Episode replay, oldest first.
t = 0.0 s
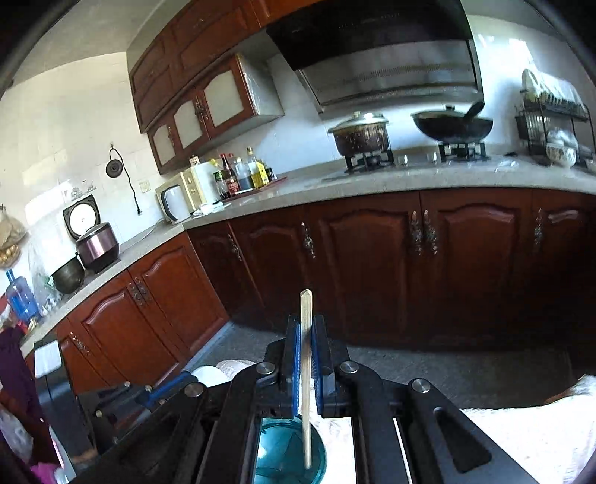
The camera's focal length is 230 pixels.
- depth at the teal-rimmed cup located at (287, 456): 22.9 cm.
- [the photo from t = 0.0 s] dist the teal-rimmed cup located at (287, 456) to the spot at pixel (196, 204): 141.9 cm.
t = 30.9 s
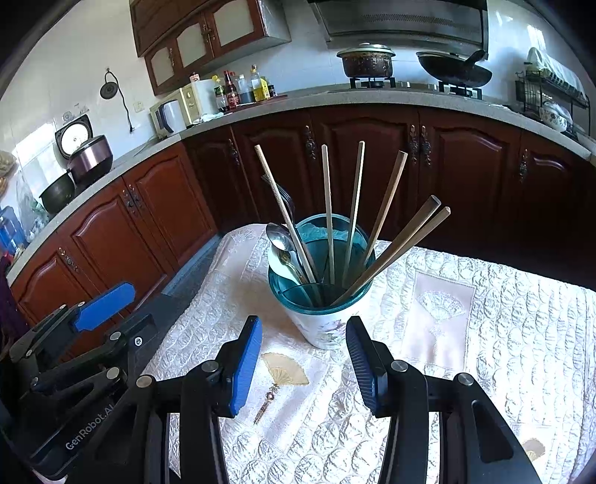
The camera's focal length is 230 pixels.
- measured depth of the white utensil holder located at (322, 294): 28.3 cm.
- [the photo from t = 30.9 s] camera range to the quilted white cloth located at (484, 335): 24.0 cm.
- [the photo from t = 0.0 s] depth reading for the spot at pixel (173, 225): 120.1 cm.
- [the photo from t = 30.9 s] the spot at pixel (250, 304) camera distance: 37.1 cm.
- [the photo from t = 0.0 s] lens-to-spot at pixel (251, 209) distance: 89.6 cm.
